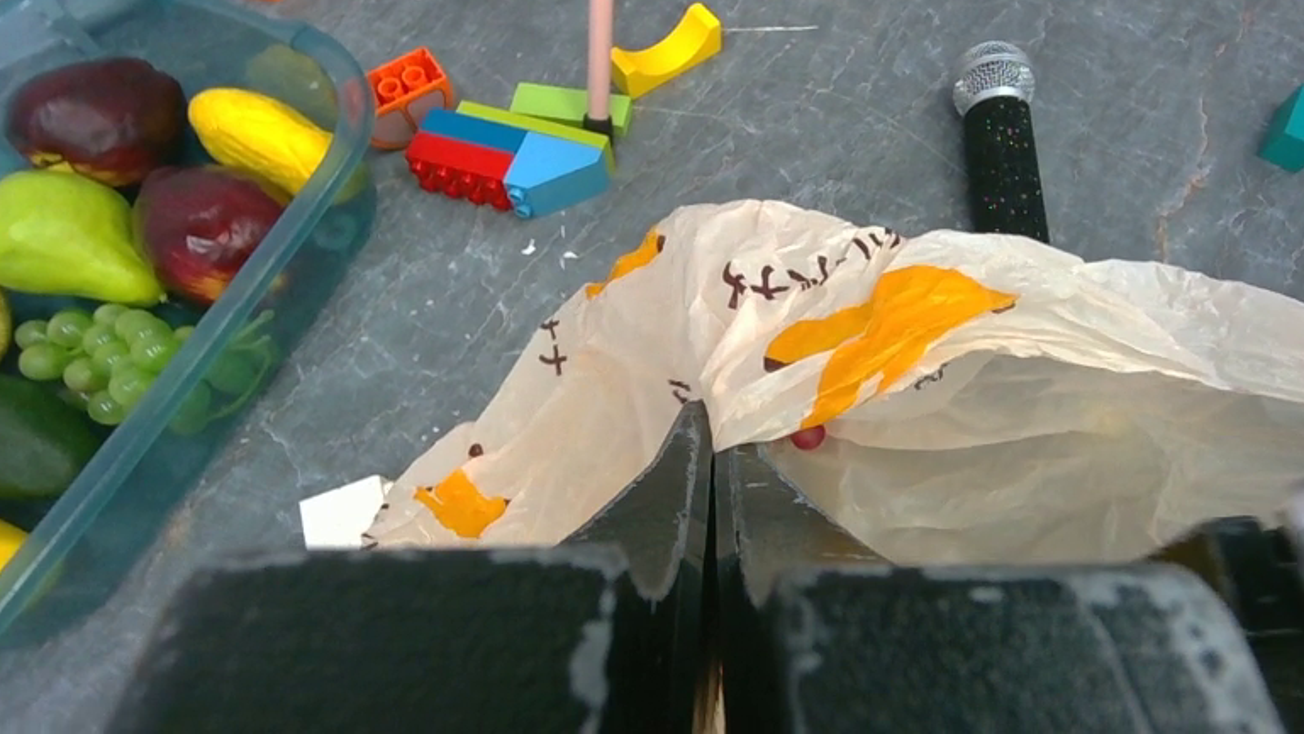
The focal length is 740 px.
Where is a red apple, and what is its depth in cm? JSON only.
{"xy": [207, 212], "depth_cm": 36.6}
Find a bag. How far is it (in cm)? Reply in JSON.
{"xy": [875, 344], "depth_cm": 13.7}
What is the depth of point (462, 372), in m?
0.407
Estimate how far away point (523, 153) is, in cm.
42.9
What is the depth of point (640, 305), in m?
0.173
